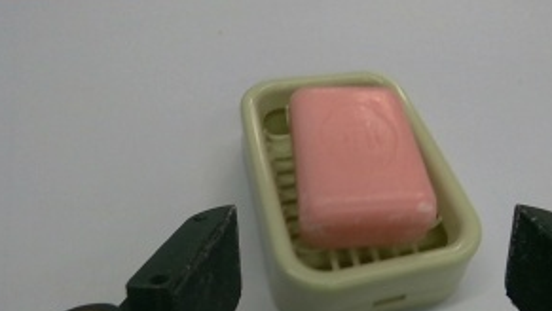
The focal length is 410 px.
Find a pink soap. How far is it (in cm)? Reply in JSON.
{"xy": [365, 190], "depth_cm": 15.3}
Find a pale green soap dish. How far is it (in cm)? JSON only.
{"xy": [336, 287], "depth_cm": 14.7}
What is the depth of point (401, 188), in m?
0.15
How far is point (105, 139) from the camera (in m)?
0.22
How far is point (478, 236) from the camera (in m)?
0.16
